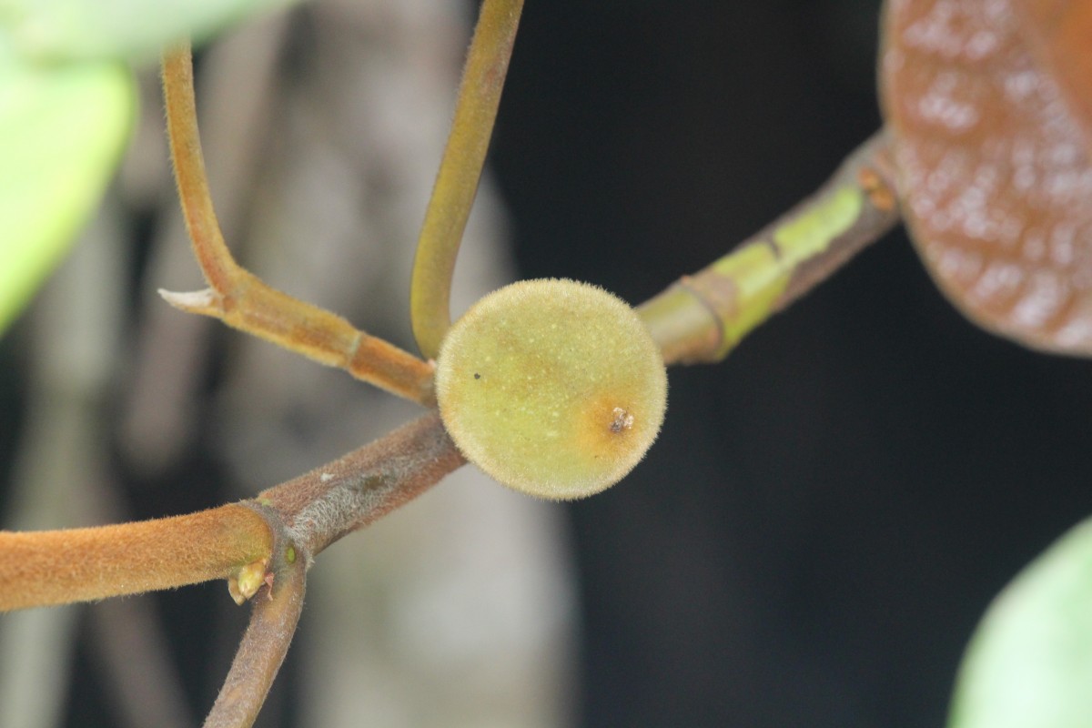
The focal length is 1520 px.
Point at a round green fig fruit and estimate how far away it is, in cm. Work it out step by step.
Pixel: (551, 387)
Edges: (440, 349), (661, 421)
Span in the image = sqrt((661 - 440)^2 + (421 - 349)^2) = 232 px
Physical span: about 1.2 cm
Depth = focal length * physical span / span in the image = 1520 * 1.2 / 232 = 7.9 cm
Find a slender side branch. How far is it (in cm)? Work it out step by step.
Pixel: (255, 293)
Edges: (163, 60), (425, 404)
Span in the image = sqrt((425 - 163)^2 + (404 - 60)^2) = 432 px
Physical span: about 2.3 cm
Depth = focal length * physical span / span in the image = 1520 * 2.3 / 432 = 8.1 cm
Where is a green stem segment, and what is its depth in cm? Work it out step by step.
Pixel: (777, 262)
Edges: (662, 349), (894, 173)
Span in the image = sqrt((894 - 662)^2 + (349 - 173)^2) = 291 px
Physical span: about 2.0 cm
Depth = focal length * physical span / span in the image = 1520 * 2.0 / 291 = 10.4 cm
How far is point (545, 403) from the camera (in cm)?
7.9
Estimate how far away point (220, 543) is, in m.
0.072
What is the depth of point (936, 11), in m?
0.075
